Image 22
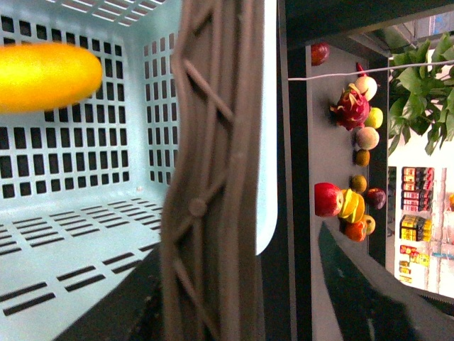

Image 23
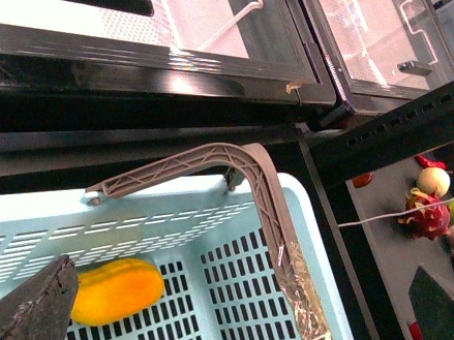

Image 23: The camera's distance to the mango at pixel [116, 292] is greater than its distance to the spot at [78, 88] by 7 cm.
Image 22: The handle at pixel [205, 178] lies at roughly 7 cm from the camera.
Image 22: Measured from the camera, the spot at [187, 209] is 7 cm away.
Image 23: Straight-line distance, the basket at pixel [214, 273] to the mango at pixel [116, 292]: 16 cm.
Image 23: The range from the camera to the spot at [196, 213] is 41 cm.
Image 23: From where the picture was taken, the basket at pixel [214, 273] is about 55 cm away.
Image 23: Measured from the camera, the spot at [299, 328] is 22 cm away.
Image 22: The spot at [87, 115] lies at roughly 32 cm from the camera.
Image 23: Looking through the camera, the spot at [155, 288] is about 47 cm away.
